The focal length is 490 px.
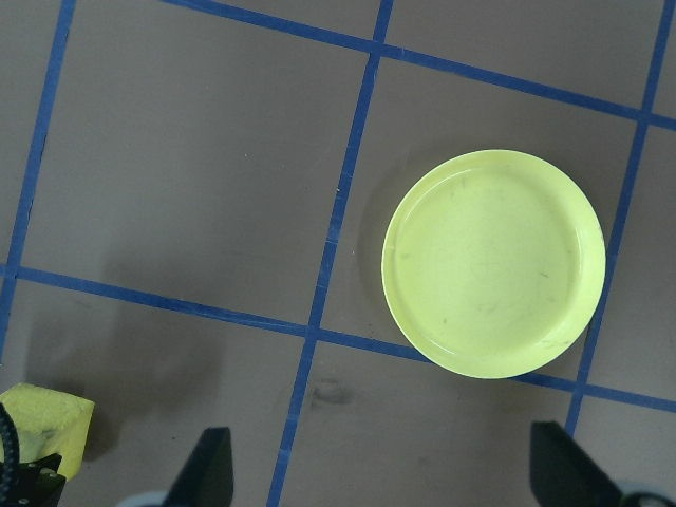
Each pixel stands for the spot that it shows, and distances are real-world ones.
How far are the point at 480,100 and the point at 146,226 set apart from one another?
288 mm

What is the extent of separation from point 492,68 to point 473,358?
239mm

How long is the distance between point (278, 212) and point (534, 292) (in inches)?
8.79

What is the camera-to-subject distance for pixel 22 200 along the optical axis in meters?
0.381

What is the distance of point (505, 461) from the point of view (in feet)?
1.380

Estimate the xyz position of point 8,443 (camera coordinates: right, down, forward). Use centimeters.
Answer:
(-18.8, 10.7, 27.4)

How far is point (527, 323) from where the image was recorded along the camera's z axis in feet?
1.346

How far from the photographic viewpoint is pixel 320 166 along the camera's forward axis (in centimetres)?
39.5

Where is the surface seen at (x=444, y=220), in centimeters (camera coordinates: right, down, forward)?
(8.4, -2.7, 40.0)

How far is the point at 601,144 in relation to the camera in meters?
0.409

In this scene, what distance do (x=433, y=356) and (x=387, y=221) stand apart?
0.116m

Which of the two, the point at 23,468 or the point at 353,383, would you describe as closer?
the point at 23,468

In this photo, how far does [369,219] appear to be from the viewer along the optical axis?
400 millimetres

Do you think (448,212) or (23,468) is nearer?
(23,468)

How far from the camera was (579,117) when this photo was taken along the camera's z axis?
406 mm

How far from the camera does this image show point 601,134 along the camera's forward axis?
40.8 cm

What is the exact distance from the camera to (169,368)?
1.303 ft

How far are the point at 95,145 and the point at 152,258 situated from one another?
98mm

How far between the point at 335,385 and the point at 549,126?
0.279m

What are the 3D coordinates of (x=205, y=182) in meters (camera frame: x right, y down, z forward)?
(-0.109, -0.056, 0.390)

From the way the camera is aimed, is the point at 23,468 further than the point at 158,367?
No
